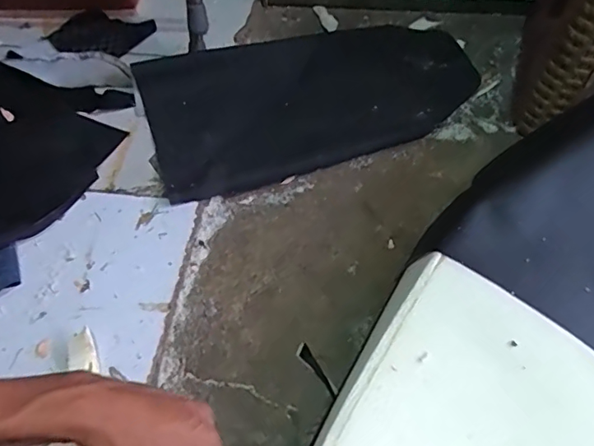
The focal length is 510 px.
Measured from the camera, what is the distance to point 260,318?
61.7 cm

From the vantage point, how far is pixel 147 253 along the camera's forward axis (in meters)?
0.657

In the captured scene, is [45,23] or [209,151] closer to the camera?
[209,151]

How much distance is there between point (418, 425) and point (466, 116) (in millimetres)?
502

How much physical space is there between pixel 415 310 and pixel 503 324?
0.082 meters

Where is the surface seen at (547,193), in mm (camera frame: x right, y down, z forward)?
(274, -32, 554)

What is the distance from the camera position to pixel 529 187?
56.1cm

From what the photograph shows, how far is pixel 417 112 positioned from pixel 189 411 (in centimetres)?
58.3

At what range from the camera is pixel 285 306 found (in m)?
0.624

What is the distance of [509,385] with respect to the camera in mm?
461

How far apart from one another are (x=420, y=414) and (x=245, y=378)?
8.25 inches

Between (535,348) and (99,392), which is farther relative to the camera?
(535,348)

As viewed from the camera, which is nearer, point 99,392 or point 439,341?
point 99,392

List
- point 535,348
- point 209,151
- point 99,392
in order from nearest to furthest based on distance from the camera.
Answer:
point 99,392
point 535,348
point 209,151

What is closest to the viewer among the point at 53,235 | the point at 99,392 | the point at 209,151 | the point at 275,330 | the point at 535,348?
the point at 99,392

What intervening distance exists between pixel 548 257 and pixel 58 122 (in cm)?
71.3

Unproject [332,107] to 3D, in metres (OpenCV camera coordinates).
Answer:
(0.056, -0.179, 0.786)

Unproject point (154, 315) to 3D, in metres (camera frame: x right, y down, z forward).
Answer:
(-0.172, 0.112, 0.611)

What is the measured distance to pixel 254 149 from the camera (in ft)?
2.438

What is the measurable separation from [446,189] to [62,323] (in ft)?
1.723

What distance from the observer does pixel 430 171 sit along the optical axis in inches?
28.46

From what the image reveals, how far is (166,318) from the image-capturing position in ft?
2.015

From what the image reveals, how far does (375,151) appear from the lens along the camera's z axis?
0.755 meters
